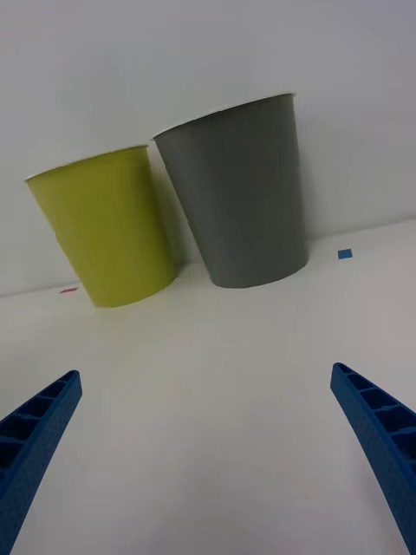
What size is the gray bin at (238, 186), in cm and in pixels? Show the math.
True size ≈ 22.7 cm
Edges: (222, 110), (270, 281)
Size in the image = sqrt((270 - 222)^2 + (281 - 110)^2) = 178 px
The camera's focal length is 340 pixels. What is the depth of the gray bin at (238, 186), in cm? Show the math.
Distance = focal length * true size / size in the image = 340 * 22.7 / 178 = 43.4 cm
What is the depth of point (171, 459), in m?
0.237
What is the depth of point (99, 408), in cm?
31.5
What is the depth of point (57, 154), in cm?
65.4
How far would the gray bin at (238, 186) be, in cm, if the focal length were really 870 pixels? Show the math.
Distance = focal length * true size / size in the image = 870 * 22.7 / 178 = 110.9 cm
